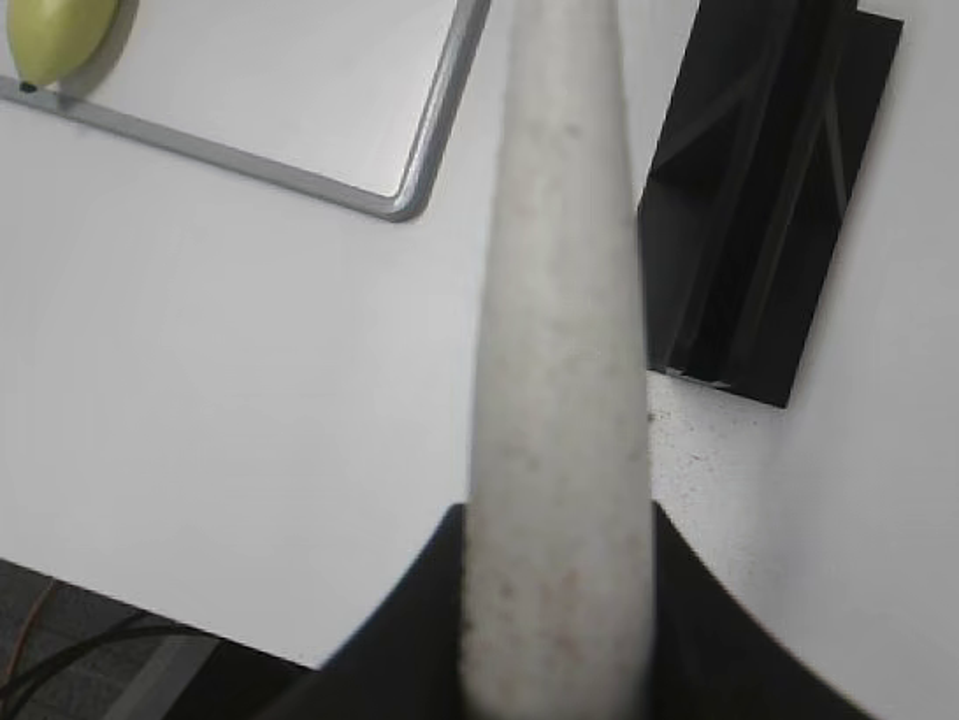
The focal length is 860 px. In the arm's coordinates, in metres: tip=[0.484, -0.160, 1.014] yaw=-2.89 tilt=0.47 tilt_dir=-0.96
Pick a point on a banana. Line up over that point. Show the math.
Banana: pixel (57, 36)
Going straight down, the gripper lands at: (557, 569)
Gap right in the image ≈ -0.229 m
Gap up in the image ≈ 0.168 m
Image right, in the arm's axes = (cos(yaw), sin(yaw)) = (cos(-2.89), sin(-2.89)) = (-0.969, -0.249)
Image up, in the arm's axes = (-sin(yaw), cos(yaw)) = (0.249, -0.969)
Move = gap right × image right + gap up × image up = -0.229 × (-0.969, -0.249) + 0.168 × (0.249, -0.969) = (0.264, -0.106) m
Goal = tip + move = (0.484, -0.160) + (0.264, -0.106) = (0.748, -0.266) m
Length of the move = √(0.264² + (-0.106)²) = 0.284 m
Lined up already (within 0.02 m)? 0.284 ≥ 0.02, so no
